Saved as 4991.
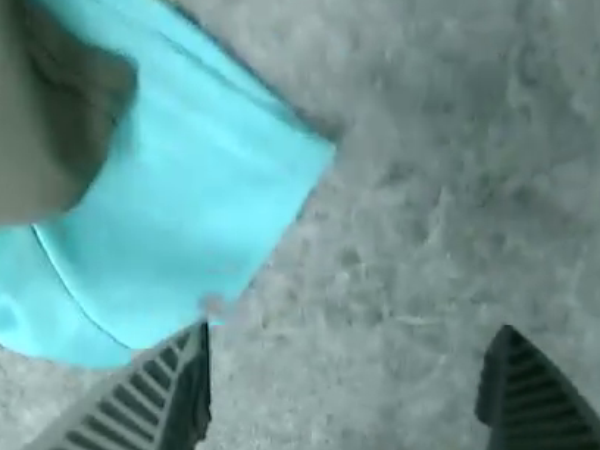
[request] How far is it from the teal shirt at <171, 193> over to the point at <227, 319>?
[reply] 5.1 cm.
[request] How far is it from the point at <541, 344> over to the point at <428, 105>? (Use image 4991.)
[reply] 9.9 cm.
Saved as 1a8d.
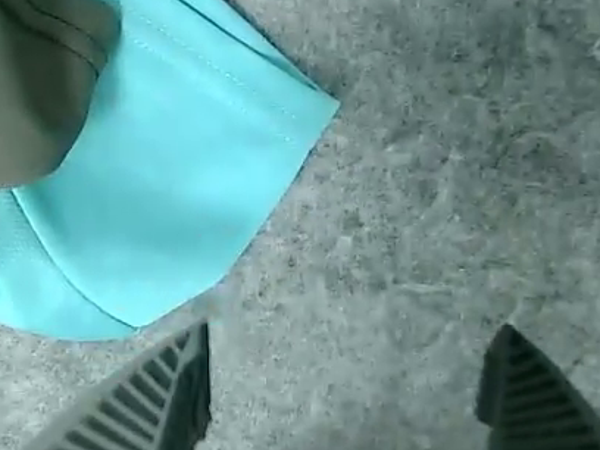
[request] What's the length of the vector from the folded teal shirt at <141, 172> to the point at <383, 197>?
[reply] 7.9 cm.
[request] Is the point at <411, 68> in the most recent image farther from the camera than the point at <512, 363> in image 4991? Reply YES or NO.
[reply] YES.
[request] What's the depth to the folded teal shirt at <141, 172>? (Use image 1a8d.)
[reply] 20.5 cm.
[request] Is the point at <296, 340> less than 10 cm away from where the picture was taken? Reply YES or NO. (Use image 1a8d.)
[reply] NO.
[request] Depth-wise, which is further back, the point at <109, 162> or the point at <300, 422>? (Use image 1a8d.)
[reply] The point at <300, 422>.
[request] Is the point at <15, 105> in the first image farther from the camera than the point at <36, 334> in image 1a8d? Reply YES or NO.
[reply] NO.
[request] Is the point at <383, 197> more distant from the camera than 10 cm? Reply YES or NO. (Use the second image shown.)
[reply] YES.
